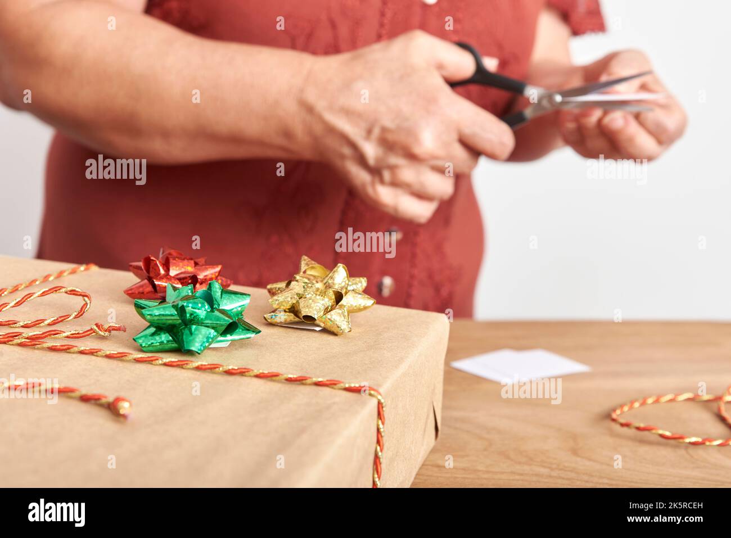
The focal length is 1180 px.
Looking at this picture, how long is the white card at pixel 518,365, in cm? Roughly is fine.
Answer:
9 centimeters
Order the green foil bow at pixel 193,319 and the white card at pixel 518,365 by distance to the camera: which is closest?
Answer:
The green foil bow
What's the real length of the red foil bow at pixel 172,275, longest dimension, in cm? Roughly is fine.
Answer:
5 centimeters
How long is the gold foil bow at pixel 319,297 from one end to the other, in cm? Roughly is fine.
Answer:
6 centimeters
